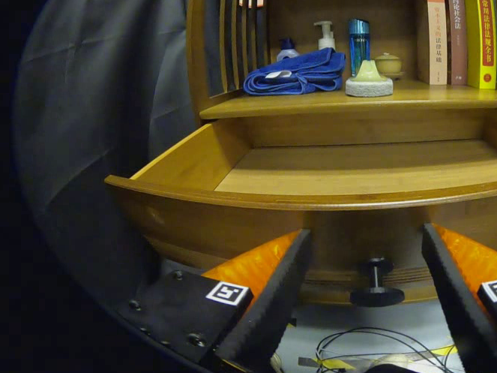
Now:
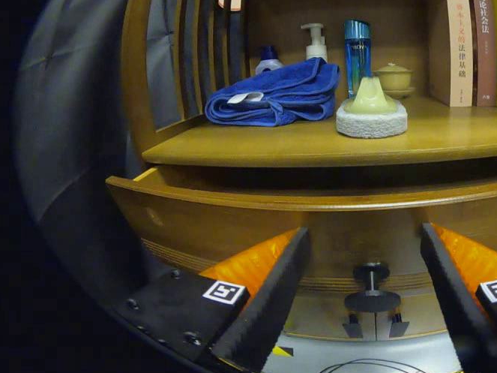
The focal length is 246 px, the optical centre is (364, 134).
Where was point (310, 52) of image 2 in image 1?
[322, 44]
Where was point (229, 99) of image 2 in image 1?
[266, 75]
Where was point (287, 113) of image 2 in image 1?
[310, 85]
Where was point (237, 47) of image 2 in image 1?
[261, 39]
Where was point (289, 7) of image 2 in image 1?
[304, 7]
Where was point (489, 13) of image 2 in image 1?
[461, 13]
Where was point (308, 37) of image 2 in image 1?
[320, 32]
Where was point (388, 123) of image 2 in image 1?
[380, 87]
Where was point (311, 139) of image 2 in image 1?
[329, 99]
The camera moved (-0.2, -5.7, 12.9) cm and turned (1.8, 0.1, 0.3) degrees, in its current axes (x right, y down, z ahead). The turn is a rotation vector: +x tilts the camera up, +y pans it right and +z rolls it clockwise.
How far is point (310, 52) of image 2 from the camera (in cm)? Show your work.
In image 1: (322, 44)
Lens distortion: too large to triangulate
Estimated depth ≈ 47.6 cm
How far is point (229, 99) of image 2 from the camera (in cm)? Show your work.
In image 1: (266, 75)
Lens distortion: too large to triangulate
Estimated depth ≈ 28.8 cm
